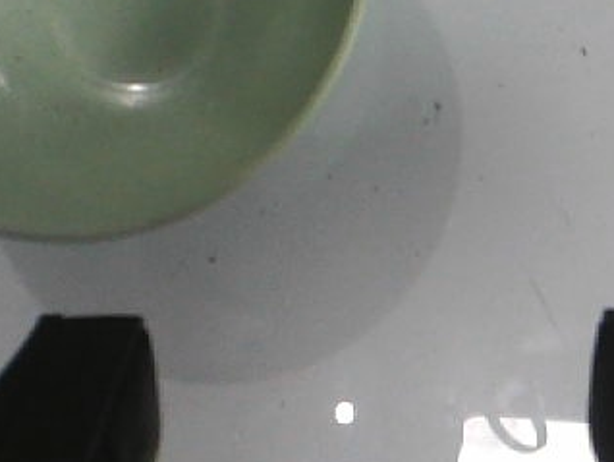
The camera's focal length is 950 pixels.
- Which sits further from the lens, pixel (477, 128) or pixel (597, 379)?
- pixel (477, 128)
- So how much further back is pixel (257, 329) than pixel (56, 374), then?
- around 166 millimeters
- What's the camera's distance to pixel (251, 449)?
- around 270 millimeters
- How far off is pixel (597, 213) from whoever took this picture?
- around 262 millimeters
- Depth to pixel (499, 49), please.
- around 264 millimeters
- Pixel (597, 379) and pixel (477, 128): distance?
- around 158 millimeters
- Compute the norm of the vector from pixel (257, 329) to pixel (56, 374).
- around 167 millimeters
